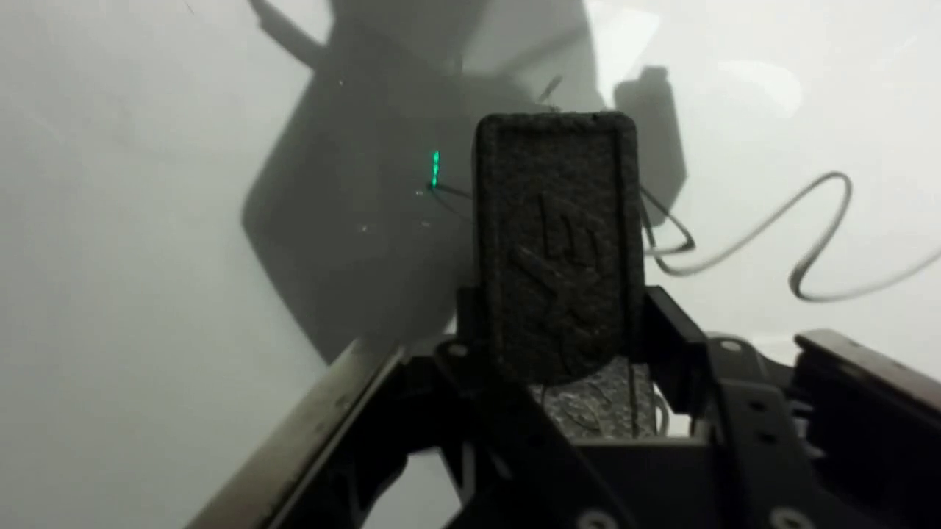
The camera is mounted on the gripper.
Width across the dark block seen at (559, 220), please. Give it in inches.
1.9 inches
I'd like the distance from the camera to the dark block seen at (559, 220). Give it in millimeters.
159 millimeters
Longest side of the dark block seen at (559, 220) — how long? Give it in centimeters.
8.1 centimeters
